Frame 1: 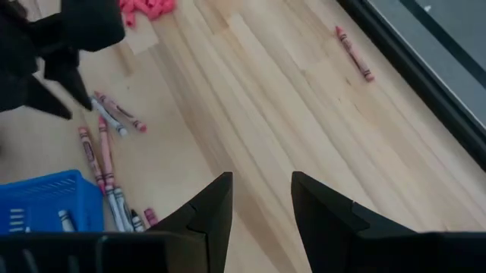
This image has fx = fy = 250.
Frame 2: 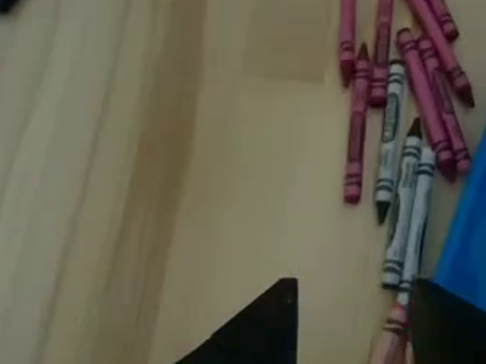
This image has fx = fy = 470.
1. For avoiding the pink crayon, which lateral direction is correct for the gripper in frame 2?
Left
